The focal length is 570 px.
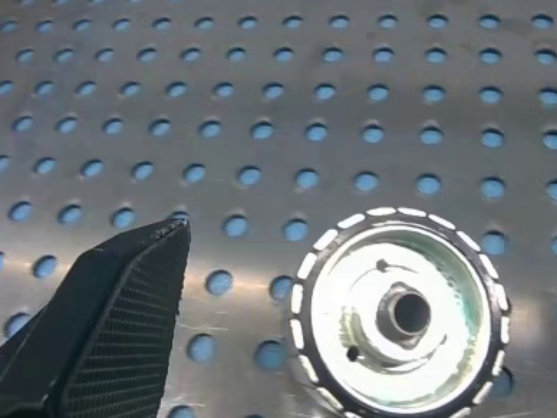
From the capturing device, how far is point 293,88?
0.567 ft

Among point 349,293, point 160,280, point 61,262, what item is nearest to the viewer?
point 160,280

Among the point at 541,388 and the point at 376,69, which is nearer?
the point at 541,388

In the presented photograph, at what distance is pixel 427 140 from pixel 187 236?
7.7 cm

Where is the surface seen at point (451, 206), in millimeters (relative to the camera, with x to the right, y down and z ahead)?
(44, -1, 141)

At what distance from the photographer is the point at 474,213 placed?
5.48 inches

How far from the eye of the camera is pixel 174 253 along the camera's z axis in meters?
0.10

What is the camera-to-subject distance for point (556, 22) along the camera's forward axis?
0.17 m

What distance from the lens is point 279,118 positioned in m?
0.17

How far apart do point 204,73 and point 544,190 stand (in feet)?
0.35

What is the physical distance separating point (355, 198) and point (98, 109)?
0.293ft

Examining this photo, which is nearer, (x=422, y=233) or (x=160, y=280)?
(x=160, y=280)

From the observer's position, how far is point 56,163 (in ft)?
0.57

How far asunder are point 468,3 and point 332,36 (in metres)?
0.05

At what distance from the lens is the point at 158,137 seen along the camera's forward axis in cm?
17.1

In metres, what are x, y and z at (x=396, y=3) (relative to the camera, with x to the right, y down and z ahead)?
(0.040, -0.069, 0.185)

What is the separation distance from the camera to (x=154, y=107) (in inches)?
7.03

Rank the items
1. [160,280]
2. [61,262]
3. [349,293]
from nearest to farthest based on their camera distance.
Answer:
1. [160,280]
2. [349,293]
3. [61,262]

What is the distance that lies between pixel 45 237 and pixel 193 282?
0.05m

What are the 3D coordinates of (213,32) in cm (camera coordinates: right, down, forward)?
(-2.2, -6.1, 19.4)

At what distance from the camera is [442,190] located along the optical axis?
5.67 inches

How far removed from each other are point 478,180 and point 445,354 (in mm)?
52

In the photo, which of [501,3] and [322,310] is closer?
[322,310]
